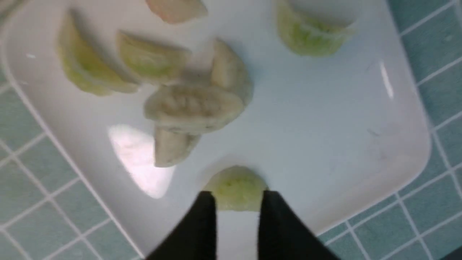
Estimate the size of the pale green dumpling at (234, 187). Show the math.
Actual size ≈ 4.8 cm
Edge pixels: (205, 187), (266, 189)
Size in pixels = √((266 - 205)² + (189 - 187)²) = 61 px
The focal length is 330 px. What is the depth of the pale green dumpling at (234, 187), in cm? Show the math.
Depth = focal length · actual size / size in pixels = 330 · 4.8 / 61 = 26.0 cm
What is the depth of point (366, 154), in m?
0.261
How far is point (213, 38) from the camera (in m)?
0.223
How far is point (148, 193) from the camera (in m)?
0.253
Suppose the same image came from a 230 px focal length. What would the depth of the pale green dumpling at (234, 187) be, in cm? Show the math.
Depth = focal length · actual size / size in pixels = 230 · 4.8 / 61 = 18.1 cm
